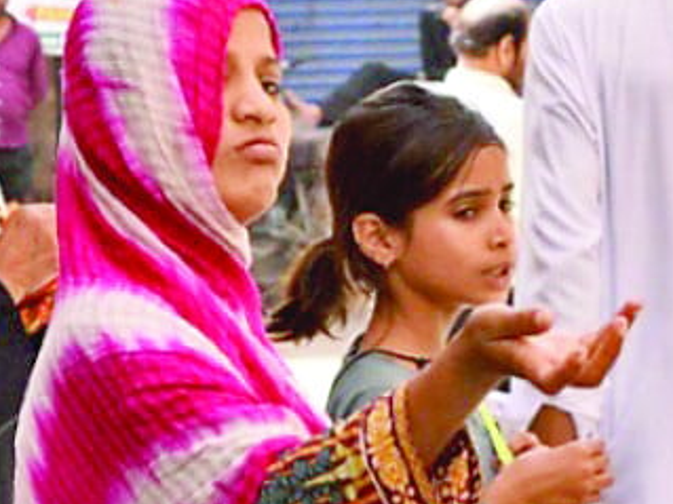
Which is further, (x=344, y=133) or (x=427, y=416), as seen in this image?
(x=344, y=133)

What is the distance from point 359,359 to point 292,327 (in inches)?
12.3

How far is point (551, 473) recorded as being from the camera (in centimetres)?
552

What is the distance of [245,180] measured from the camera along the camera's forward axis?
4.57m

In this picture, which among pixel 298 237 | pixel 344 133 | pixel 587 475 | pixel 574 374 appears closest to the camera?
pixel 574 374

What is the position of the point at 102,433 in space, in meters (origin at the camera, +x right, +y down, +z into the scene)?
(-0.20, 0.16, 4.41)

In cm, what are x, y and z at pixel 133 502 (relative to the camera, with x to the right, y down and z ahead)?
(-17, 21, 439)

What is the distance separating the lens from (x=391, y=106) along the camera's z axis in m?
6.39

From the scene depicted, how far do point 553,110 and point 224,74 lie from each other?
81.4 inches

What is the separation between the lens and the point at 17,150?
977 inches

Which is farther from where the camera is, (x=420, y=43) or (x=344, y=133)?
(x=420, y=43)

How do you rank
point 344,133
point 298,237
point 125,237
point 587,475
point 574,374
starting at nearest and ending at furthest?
point 574,374 → point 125,237 → point 587,475 → point 344,133 → point 298,237

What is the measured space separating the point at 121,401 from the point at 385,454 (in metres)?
0.40

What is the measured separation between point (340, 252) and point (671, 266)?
0.44m

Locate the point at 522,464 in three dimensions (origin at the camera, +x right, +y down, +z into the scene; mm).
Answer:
(201, 231, 5556)

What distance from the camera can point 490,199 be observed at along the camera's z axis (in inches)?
252

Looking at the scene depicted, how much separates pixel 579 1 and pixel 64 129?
83.5 inches

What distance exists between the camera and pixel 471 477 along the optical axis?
4111mm

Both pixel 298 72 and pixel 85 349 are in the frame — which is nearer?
pixel 85 349

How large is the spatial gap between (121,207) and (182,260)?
0.07 metres

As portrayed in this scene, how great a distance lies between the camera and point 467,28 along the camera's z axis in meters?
14.5

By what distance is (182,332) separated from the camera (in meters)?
4.39

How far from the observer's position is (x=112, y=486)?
14.5 ft
